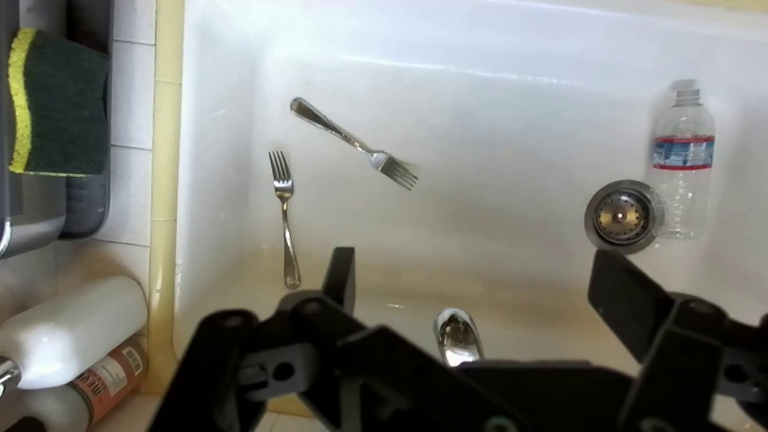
Taking error as where the robot ended minus where it should be, in image x increasing rightward: if it should be at the handle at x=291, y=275 but ended at the plastic bottle at x=684, y=129, is the error positive or negative?
positive
The plastic bottle at x=684, y=129 lands on which side, right or left, if the image is flipped top-to-bottom?
right
